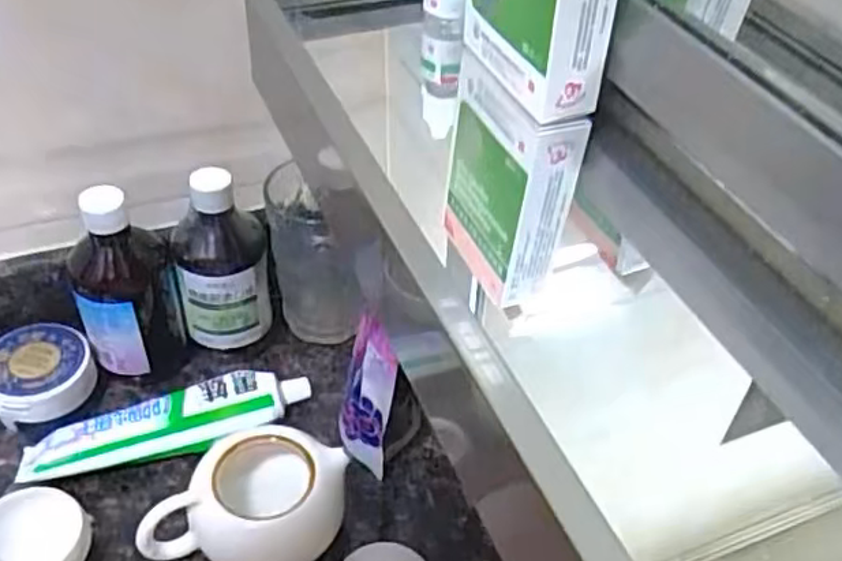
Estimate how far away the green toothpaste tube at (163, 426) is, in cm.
52.0
